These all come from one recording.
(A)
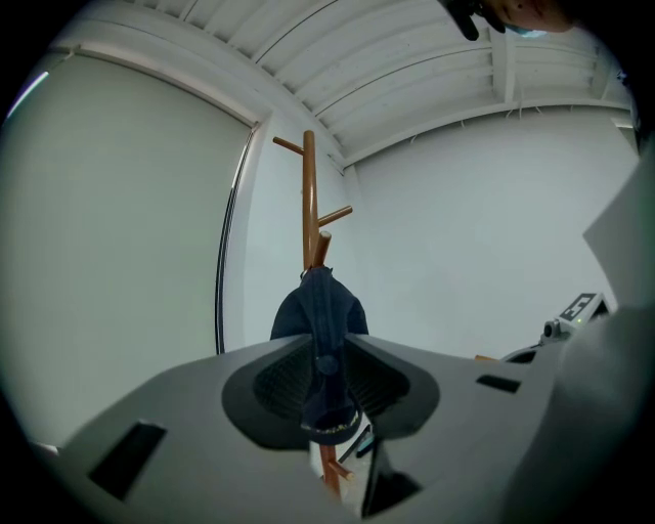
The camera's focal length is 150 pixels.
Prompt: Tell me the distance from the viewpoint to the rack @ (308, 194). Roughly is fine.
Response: Approximately 28 cm.

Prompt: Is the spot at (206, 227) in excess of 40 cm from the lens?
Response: yes

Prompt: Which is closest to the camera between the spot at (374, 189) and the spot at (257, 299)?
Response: The spot at (257, 299), by the look of it.

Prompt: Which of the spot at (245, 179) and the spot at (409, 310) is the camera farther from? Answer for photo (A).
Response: My answer is the spot at (409, 310).

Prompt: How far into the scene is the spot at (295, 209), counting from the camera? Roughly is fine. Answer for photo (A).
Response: Close to 75 cm.

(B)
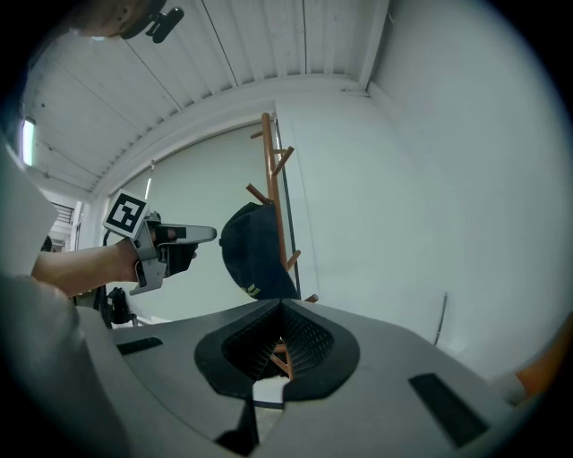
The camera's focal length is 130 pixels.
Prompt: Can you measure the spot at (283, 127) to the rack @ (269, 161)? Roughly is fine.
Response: The distance is about 66 cm.

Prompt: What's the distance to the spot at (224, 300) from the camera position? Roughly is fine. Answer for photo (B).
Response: 87 cm.

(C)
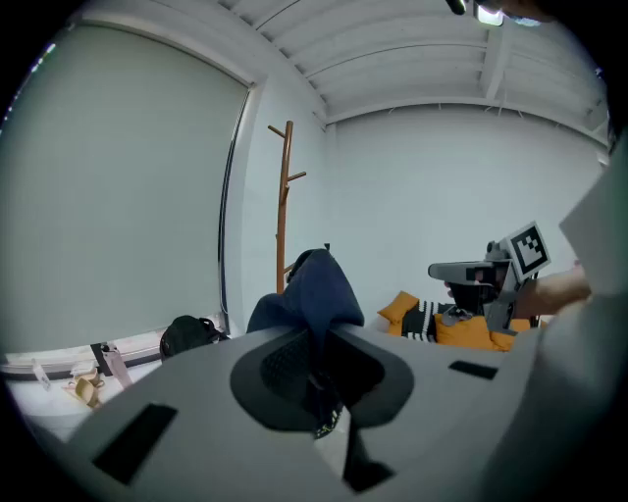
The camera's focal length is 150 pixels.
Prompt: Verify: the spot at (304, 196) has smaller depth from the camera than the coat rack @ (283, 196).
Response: no

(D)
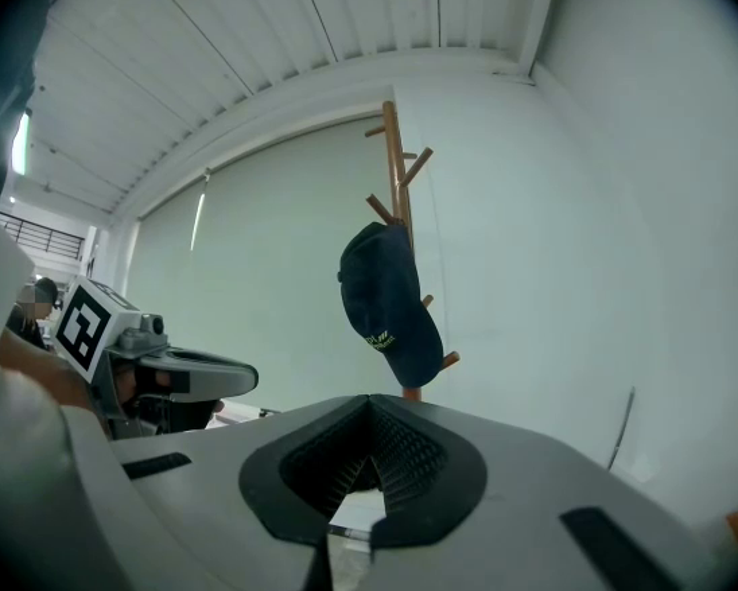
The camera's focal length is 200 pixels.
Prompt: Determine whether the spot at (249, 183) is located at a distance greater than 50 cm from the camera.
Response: yes

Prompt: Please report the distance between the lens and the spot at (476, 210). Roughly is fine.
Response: Depth: 69 cm.

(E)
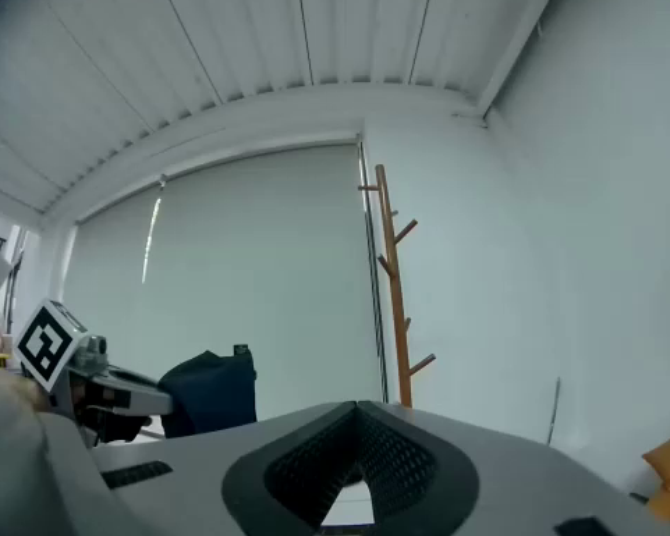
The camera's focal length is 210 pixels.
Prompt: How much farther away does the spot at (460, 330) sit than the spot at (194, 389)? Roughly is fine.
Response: Depth difference is 66 cm.

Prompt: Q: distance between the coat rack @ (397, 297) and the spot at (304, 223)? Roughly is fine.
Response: Straight line: 84 cm.

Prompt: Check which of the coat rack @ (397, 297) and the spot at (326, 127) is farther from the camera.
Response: Looks like the spot at (326, 127).

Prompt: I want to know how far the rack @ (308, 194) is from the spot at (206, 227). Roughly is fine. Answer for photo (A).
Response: 56 cm or so.

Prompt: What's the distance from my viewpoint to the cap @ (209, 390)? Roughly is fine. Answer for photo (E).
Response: Looks like 20 cm.

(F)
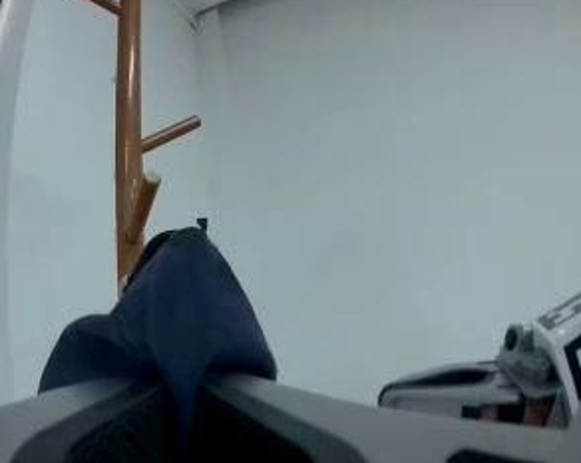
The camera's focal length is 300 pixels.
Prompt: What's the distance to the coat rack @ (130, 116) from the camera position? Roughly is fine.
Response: The camera is 28 cm from the coat rack @ (130, 116).

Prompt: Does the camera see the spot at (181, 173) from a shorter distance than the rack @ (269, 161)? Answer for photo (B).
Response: no

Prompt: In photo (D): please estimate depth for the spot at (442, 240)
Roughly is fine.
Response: Around 71 cm.

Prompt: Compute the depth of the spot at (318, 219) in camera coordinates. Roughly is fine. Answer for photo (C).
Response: 144 cm or so.

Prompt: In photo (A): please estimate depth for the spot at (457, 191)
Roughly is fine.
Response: Looks like 89 cm.

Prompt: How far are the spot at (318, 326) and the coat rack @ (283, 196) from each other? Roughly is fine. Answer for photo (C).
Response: Around 53 cm.

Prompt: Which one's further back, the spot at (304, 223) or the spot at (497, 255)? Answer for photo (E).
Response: I think the spot at (304, 223).

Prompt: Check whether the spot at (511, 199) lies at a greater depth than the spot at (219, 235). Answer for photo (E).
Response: no

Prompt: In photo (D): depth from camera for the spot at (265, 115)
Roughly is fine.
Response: Somewhere near 107 cm.

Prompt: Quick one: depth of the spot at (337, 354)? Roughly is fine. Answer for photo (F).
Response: Estimated at 123 cm.

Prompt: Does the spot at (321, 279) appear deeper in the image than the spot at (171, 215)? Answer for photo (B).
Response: no

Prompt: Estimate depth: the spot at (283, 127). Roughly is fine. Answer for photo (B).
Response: About 81 cm.

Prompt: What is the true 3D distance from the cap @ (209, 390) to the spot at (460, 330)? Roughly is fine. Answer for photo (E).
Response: About 100 cm, straight-line.

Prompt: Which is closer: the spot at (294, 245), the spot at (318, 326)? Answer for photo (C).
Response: The spot at (318, 326) is in front.

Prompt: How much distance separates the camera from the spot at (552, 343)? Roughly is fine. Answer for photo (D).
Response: It's roughly 60 cm from the lens.

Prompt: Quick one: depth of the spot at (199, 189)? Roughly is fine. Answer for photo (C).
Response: Roughly 69 cm.

